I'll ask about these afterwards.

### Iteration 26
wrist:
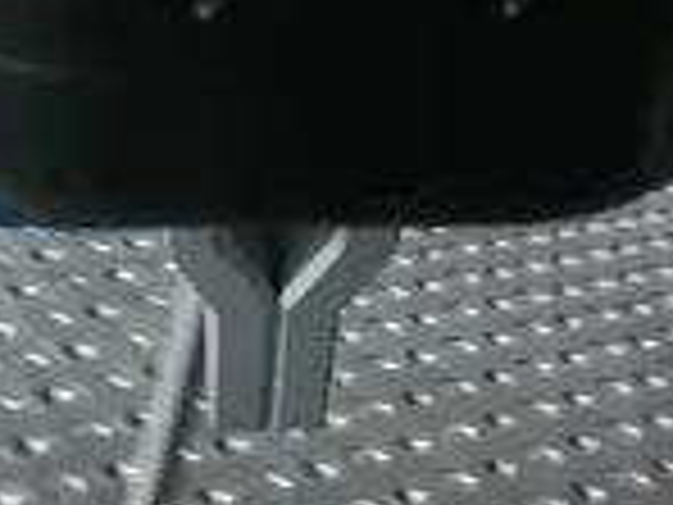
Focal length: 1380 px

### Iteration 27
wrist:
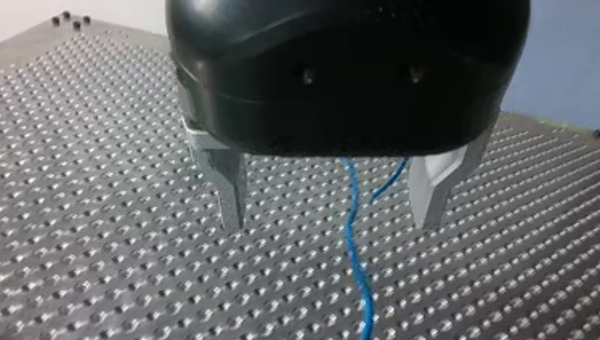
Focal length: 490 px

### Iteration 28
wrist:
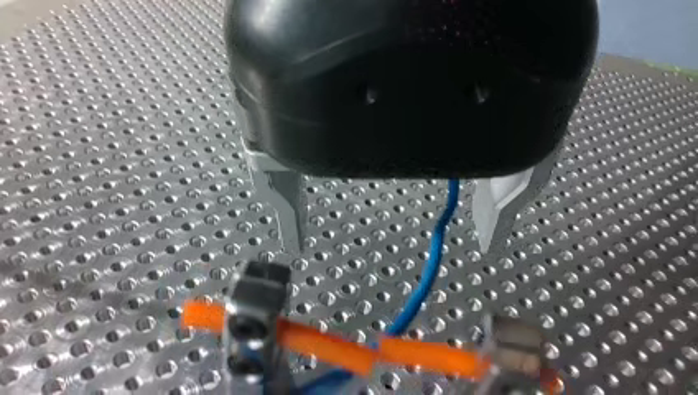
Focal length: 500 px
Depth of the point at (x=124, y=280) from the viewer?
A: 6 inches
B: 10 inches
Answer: B
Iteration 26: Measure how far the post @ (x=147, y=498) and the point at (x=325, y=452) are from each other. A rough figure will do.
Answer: 3 inches.
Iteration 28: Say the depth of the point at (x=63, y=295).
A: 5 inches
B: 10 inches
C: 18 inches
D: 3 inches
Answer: B
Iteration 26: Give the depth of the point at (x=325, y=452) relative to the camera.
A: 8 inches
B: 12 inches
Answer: B
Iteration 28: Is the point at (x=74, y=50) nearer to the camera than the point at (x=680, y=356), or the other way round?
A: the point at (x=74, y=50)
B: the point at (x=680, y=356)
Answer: B
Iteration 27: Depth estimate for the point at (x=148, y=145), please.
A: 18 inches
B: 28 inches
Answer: A
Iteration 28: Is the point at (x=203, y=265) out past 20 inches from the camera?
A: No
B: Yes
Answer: A
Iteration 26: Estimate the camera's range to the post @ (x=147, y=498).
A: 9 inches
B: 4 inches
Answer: A
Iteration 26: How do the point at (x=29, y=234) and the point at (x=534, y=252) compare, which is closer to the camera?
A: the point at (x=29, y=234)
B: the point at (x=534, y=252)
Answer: A
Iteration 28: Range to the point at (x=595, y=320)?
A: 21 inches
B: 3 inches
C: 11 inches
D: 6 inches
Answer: C
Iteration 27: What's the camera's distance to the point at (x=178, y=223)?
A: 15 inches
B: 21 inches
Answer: A
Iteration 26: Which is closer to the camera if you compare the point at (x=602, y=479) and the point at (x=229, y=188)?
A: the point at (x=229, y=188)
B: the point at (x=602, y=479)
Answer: A
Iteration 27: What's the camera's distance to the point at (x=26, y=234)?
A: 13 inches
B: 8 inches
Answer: A
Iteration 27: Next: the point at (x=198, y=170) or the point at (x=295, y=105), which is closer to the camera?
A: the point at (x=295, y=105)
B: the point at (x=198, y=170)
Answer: A
